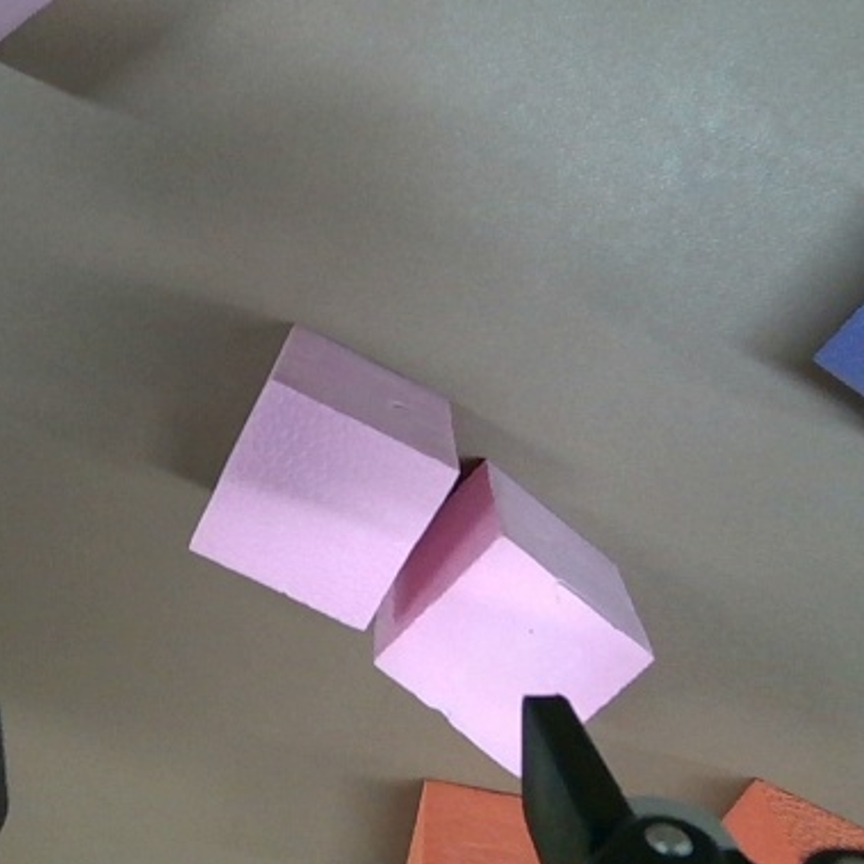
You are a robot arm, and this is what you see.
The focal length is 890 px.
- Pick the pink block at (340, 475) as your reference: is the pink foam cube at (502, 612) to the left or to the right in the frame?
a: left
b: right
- b
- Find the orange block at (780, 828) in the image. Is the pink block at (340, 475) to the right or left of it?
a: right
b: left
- b
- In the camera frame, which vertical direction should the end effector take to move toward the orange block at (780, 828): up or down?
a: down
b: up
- a
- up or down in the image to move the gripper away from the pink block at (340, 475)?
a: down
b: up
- a
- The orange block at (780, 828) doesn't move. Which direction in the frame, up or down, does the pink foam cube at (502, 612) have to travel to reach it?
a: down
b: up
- a
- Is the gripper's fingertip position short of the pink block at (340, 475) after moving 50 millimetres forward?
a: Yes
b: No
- a
